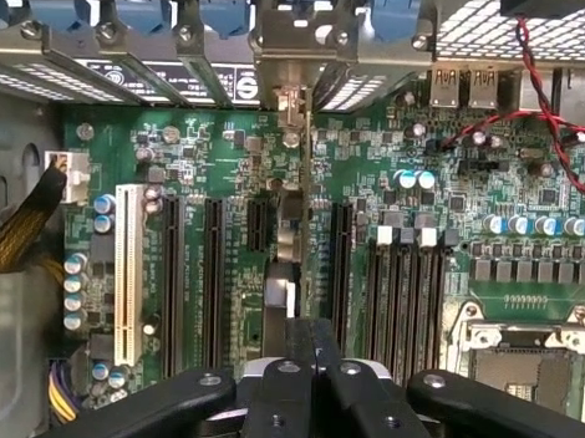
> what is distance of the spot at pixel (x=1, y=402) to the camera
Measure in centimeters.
~20 cm
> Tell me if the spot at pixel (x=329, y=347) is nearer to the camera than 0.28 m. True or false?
true
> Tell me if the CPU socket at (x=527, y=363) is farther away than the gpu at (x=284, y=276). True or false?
true
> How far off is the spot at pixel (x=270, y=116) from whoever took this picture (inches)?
~9 in
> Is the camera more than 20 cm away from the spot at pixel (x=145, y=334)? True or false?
true
